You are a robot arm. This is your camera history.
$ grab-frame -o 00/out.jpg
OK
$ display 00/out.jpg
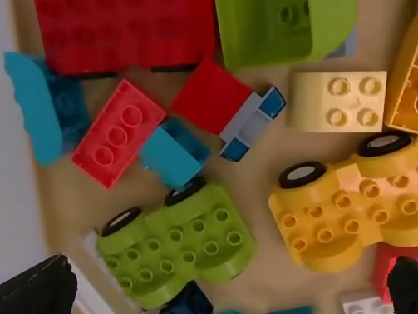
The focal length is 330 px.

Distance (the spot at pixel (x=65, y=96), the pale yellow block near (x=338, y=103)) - 15.4 centimetres.
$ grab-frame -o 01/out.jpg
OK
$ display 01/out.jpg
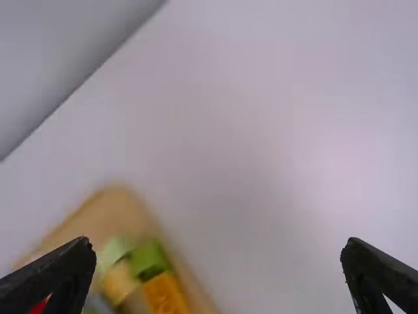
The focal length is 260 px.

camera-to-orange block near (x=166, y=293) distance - 25.2 centimetres.
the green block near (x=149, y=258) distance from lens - 25.8 centimetres.
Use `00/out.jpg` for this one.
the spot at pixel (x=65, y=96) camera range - 19.2 centimetres.
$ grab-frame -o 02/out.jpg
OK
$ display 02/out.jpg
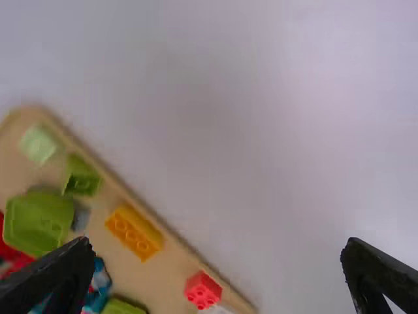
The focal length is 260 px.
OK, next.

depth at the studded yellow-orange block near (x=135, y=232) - 26.7 centimetres.
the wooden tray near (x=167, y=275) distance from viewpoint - 31.4 centimetres.
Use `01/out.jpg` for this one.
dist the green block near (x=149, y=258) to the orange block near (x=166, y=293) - 3.7 centimetres.
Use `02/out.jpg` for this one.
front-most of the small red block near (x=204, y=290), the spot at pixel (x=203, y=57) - The spot at pixel (x=203, y=57).
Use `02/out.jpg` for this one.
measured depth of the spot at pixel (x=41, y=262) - 7.1 centimetres.
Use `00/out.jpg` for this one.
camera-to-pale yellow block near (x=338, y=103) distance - 16.8 centimetres.
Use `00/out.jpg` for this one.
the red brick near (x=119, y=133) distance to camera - 20.0 centimetres.
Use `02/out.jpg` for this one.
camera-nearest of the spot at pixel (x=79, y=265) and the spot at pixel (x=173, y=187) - The spot at pixel (x=79, y=265).
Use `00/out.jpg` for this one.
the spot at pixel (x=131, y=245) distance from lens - 20.7 centimetres.
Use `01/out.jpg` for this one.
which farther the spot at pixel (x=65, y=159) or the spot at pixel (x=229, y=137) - The spot at pixel (x=65, y=159).
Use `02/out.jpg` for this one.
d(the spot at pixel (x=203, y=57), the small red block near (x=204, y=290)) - 24.2 centimetres.
